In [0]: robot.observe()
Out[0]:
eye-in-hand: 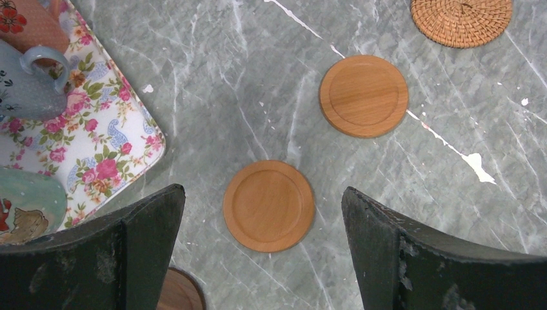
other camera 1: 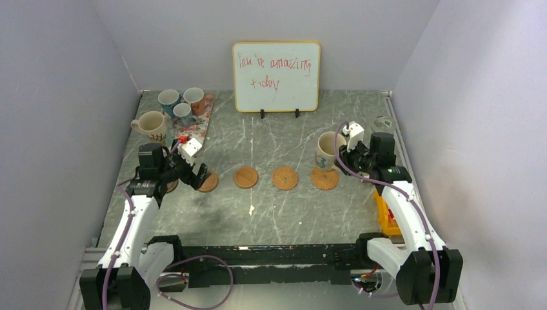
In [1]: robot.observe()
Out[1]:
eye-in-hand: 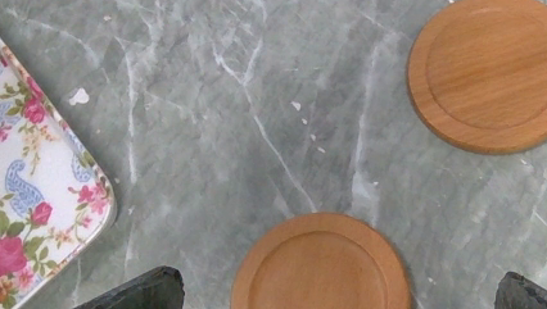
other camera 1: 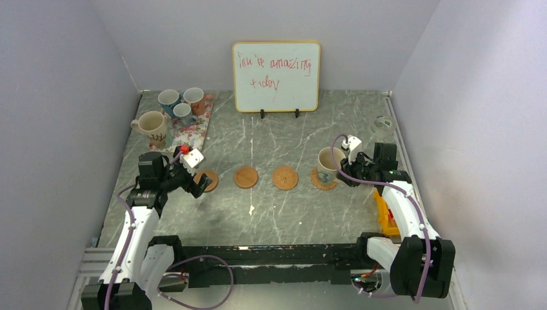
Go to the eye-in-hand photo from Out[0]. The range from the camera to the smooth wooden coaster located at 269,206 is 27.5 cm.
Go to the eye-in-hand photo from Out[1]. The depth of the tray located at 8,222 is 34.0 cm.
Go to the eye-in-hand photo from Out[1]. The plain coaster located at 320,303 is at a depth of 26.7 cm.
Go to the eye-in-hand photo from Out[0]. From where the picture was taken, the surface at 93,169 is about 30.7 cm away.
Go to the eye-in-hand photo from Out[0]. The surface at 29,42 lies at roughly 29.6 cm from the camera.
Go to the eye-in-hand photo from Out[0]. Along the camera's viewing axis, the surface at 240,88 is 31.1 cm out.
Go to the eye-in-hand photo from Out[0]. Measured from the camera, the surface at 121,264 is 8.9 cm away.
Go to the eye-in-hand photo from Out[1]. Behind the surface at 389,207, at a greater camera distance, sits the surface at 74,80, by 8.6 cm.
